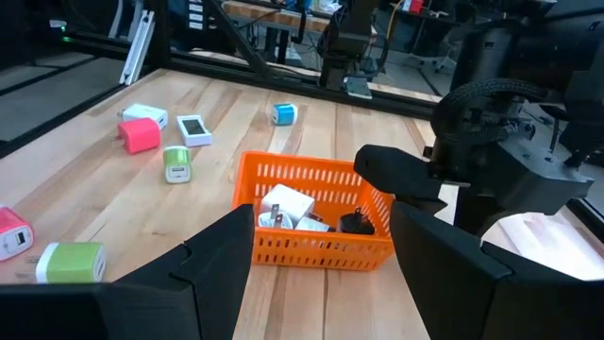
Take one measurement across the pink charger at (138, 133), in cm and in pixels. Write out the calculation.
Real span ≈ 4.0 cm
Edge pixels: (136, 119), (142, 151)
Span in pixels = √((142 − 136)² + (151 − 119)²) = 33 px
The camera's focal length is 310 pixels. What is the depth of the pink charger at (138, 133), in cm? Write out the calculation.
Depth = focal length × real span / span in pixels = 310 × 4.0 / 33 = 37.6 cm
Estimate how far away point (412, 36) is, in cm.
379.6
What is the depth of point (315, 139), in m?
0.493
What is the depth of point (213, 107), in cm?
52.8
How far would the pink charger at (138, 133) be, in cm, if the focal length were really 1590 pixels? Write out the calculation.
Depth = focal length × real span / span in pixels = 1590 × 4.0 / 33 = 192.7 cm
